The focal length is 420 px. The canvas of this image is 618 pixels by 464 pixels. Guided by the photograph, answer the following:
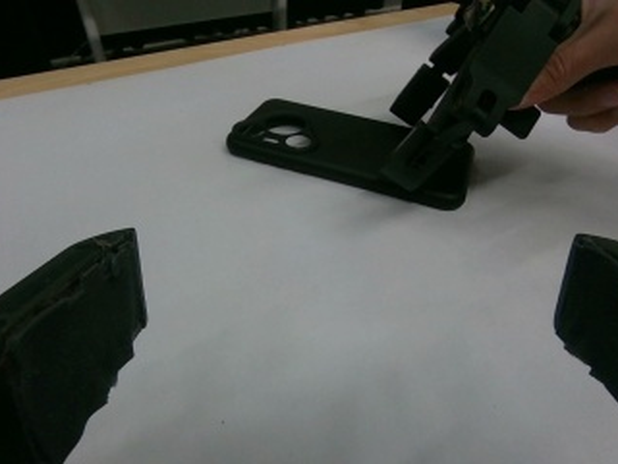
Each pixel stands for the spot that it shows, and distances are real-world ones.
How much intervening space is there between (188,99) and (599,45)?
0.934ft

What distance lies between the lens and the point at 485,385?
0.567ft

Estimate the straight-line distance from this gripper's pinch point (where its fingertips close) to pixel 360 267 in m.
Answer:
0.107

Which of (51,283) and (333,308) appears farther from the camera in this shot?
(333,308)

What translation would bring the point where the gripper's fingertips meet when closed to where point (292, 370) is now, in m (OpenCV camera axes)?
(-0.018, 0.051, 0.062)

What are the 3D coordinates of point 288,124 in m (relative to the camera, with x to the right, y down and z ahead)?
(-0.015, -0.079, 0.308)

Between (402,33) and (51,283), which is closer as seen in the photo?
(51,283)

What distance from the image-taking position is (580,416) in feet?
0.540

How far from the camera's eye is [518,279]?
0.711 ft

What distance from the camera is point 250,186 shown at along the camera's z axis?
26.5 centimetres

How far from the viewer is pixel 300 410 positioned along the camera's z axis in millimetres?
162

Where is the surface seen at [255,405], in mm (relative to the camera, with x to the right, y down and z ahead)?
(-21, 67, 163)

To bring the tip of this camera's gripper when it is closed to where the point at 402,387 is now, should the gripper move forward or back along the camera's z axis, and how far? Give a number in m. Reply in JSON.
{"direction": "forward", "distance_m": 0.058}

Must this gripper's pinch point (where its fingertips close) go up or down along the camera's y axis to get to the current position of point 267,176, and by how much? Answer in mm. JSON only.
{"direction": "up", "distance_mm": 42}

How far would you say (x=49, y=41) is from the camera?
4.793 feet

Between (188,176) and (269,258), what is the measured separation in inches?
3.56

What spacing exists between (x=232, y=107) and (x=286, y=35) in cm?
24.4

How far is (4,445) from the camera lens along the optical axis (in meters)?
0.058

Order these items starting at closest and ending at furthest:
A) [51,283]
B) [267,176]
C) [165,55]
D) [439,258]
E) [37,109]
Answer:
1. [51,283]
2. [439,258]
3. [267,176]
4. [37,109]
5. [165,55]

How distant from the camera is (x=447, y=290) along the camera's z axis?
209mm

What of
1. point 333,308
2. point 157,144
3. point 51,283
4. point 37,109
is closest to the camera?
point 51,283

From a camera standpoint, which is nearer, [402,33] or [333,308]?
[333,308]

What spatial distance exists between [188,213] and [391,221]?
4.67 inches

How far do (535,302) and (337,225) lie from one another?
11.0 centimetres

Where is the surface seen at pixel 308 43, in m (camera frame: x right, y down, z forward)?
(-0.001, -0.207, 0.459)

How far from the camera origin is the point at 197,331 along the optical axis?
0.610 ft

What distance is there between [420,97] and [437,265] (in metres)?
0.139
